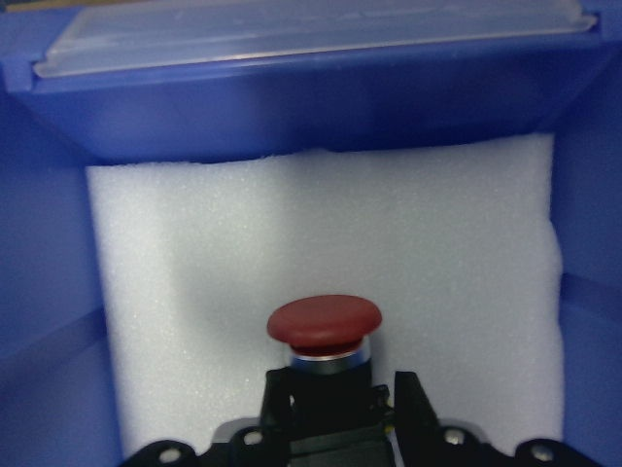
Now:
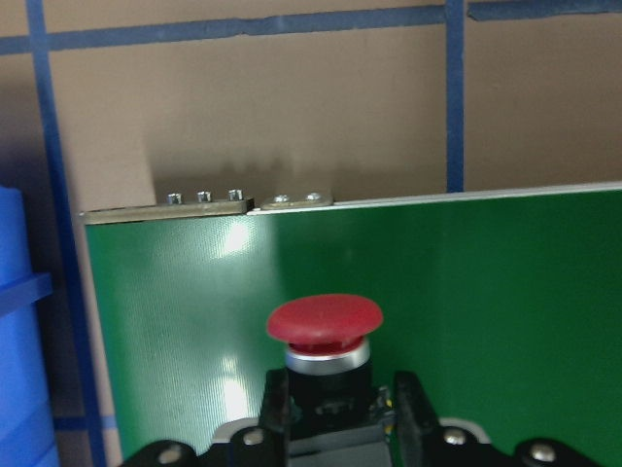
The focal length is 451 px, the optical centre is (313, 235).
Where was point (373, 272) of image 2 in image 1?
out of view
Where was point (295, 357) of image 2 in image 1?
moved
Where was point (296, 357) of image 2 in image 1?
moved
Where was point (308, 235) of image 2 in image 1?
out of view
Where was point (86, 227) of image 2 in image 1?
out of view
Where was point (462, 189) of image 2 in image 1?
out of view
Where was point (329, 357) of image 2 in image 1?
moved
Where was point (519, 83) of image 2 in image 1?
out of view
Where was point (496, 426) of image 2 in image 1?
out of view
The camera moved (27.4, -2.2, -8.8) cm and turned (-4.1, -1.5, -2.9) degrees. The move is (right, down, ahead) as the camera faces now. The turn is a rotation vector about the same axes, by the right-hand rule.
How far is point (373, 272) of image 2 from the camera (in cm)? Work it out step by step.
Same point in image 1: out of view, so can't triangulate
Depth by eye ≈ 20.8 cm
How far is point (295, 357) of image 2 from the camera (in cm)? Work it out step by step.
Same point in image 1: it moved, so can't triangulate
Depth by eye ≈ 15.4 cm
